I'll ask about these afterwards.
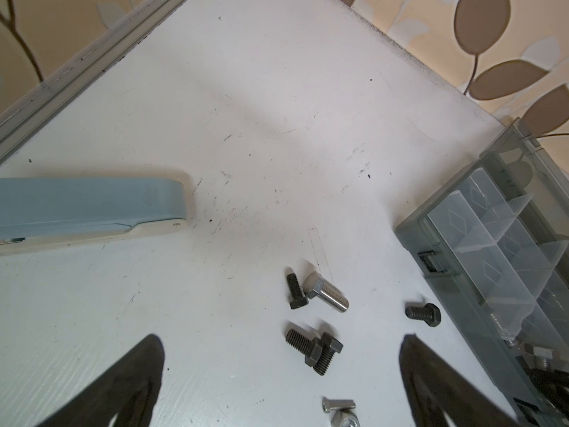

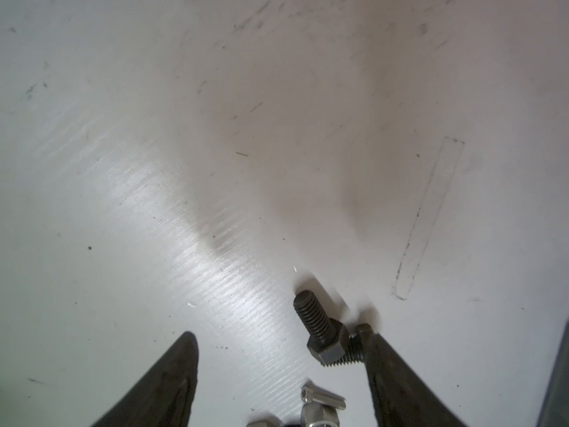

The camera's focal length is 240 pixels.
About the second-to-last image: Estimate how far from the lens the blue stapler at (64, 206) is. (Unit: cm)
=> 16.7 centimeters
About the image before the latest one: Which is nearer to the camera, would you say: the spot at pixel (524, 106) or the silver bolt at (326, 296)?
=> the silver bolt at (326, 296)
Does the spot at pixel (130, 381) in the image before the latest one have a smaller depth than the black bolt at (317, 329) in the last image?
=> yep
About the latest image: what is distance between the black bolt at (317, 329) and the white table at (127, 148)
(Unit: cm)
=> 12.4 centimeters
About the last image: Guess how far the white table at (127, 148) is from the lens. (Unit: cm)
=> 10.4 centimeters
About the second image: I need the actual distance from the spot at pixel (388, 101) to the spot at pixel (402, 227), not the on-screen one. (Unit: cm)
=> 6.2 centimeters
